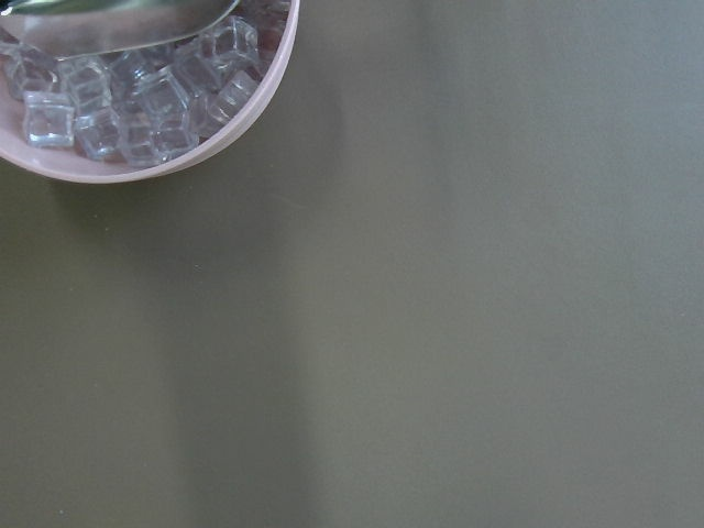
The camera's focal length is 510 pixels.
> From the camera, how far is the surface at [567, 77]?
0.329 metres
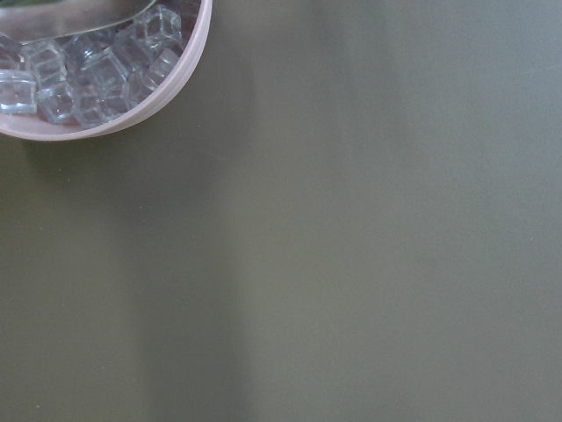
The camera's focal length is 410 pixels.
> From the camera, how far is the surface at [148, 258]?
0.347 metres
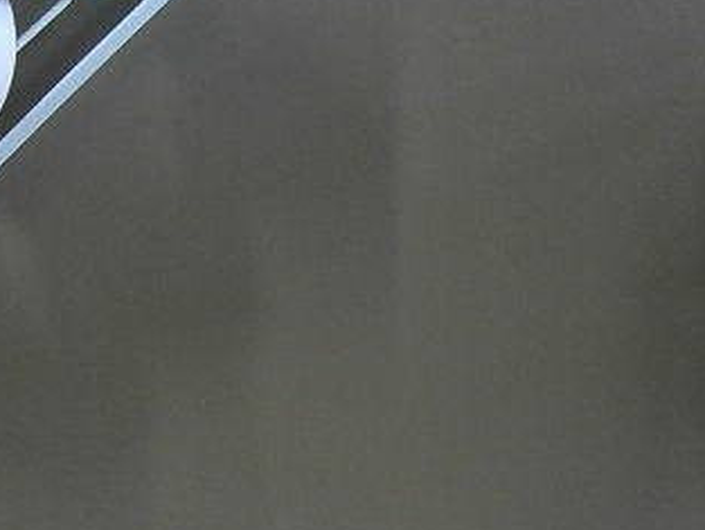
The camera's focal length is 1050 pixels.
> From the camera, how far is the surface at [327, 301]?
0.409 metres
